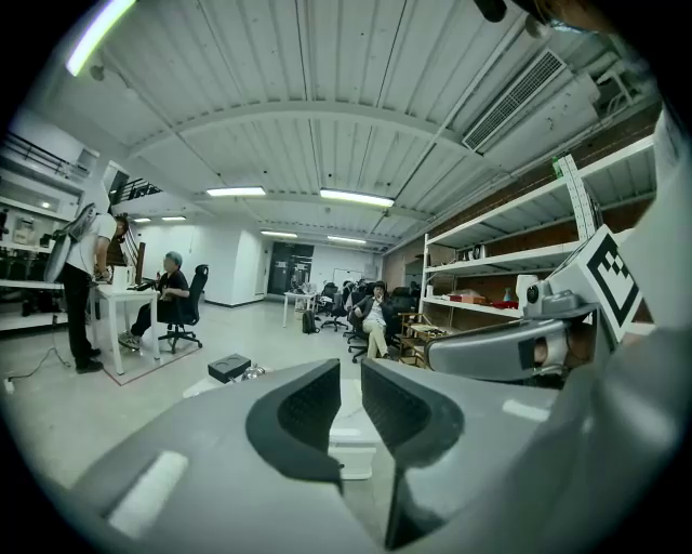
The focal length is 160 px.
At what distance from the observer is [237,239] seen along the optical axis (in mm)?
4178

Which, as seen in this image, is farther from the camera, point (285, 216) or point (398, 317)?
point (285, 216)

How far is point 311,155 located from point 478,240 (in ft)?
8.568

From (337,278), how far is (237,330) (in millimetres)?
3443

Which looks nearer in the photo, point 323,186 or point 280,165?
point 280,165

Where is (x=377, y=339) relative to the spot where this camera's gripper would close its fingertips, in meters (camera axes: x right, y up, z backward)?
(0.360, -0.681, -1.793)

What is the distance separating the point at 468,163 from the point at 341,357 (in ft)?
10.862

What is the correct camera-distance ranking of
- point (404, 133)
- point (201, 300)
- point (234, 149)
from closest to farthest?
1. point (404, 133)
2. point (234, 149)
3. point (201, 300)

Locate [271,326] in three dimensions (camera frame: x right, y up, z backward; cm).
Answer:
(-165.2, -103.1, -329.9)

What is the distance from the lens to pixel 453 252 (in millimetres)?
2494

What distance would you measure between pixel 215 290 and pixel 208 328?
2.244m

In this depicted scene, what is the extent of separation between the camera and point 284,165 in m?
2.237

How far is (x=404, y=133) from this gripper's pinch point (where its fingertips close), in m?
2.302

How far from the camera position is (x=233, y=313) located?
369.0 cm

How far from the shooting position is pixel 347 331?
3453mm

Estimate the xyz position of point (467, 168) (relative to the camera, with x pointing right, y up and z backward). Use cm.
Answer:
(167.8, 155.5, -171.4)

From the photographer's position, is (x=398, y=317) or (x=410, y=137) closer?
(x=410, y=137)

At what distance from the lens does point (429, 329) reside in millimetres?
1781

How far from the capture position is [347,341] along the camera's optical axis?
3021 millimetres

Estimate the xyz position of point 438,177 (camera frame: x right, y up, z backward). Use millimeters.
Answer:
(1408, 1572, -2104)

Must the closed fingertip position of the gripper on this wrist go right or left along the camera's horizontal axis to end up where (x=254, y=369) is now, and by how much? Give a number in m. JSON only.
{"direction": "left", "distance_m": 0.442}

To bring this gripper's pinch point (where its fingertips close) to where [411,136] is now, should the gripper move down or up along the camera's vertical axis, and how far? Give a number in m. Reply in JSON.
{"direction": "up", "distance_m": 1.729}

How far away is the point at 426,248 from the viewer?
7.511 feet

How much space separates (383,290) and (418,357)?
3.696 feet

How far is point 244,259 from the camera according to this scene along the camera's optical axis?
4.579 m

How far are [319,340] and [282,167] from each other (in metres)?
3.118

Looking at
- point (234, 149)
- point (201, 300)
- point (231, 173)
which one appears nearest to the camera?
point (234, 149)
